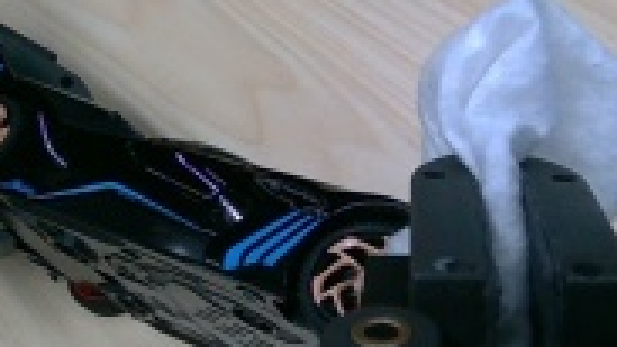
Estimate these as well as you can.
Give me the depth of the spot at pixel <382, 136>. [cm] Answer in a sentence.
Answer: Seen from the camera, the spot at pixel <382, 136> lies at a depth of 21.9 cm.
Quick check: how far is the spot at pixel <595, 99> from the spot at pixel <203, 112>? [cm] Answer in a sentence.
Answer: The actual distance between the spot at pixel <595, 99> and the spot at pixel <203, 112> is close to 15.6 cm.
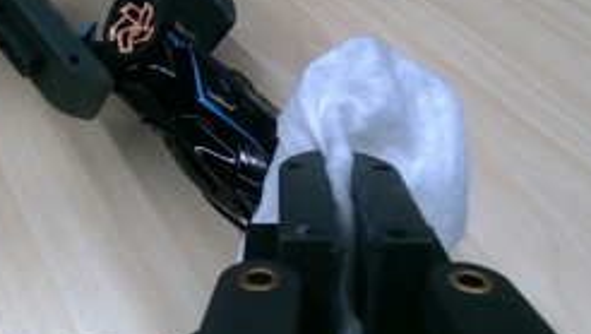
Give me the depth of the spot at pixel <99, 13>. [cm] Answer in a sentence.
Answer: Seen from the camera, the spot at pixel <99, 13> lies at a depth of 26.8 cm.
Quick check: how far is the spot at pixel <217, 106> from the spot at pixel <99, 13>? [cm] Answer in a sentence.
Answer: The actual distance between the spot at pixel <217, 106> and the spot at pixel <99, 13> is close to 16.2 cm.
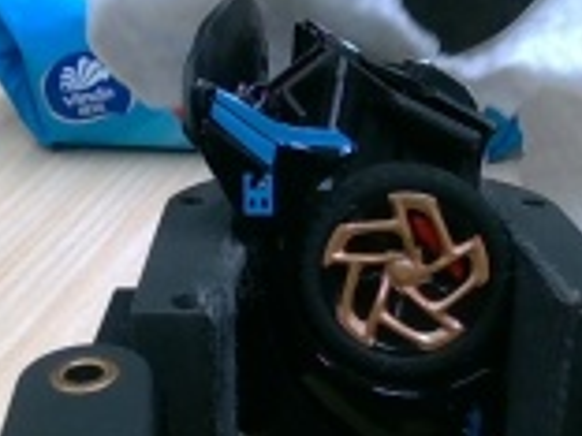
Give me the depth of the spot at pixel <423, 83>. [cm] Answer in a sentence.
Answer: Seen from the camera, the spot at pixel <423, 83> lies at a depth of 9.2 cm.
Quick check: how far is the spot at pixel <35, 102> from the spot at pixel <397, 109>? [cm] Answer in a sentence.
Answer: The actual distance between the spot at pixel <35, 102> and the spot at pixel <397, 109> is close to 24.8 cm.
